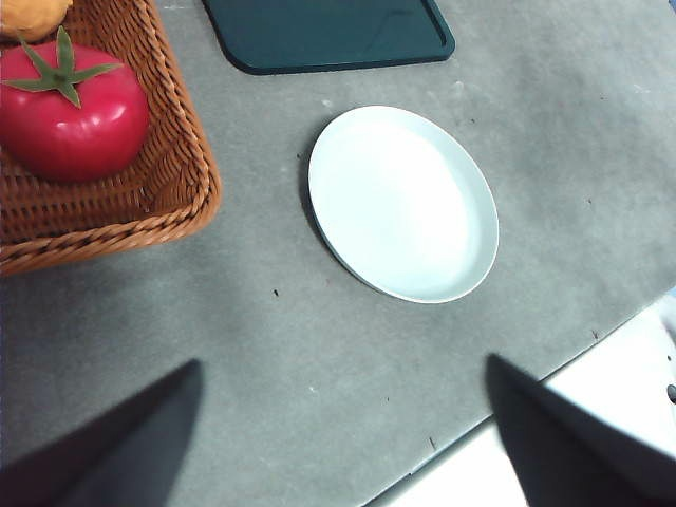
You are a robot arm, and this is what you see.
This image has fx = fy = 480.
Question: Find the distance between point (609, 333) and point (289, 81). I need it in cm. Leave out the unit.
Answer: 39.3

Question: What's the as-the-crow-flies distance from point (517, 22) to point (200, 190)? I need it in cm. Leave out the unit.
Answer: 52.7

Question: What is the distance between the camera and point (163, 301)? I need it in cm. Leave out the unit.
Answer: 31.2

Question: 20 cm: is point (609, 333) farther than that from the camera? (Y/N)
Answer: Y

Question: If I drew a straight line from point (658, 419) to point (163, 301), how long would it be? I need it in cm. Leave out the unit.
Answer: 46.3

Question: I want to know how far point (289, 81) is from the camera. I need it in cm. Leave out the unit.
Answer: 42.6

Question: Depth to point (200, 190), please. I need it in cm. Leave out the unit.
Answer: 28.4

